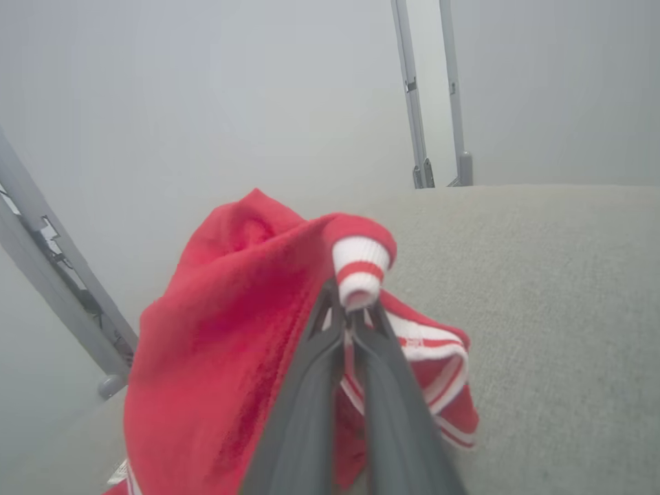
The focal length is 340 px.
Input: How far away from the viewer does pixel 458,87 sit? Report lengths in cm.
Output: Approx. 95.1 cm.
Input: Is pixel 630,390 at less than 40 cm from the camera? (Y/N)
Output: Y.
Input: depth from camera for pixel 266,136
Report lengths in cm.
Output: Approx. 69.6 cm.
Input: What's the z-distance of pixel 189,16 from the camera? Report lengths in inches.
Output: Approx. 21.9 in.
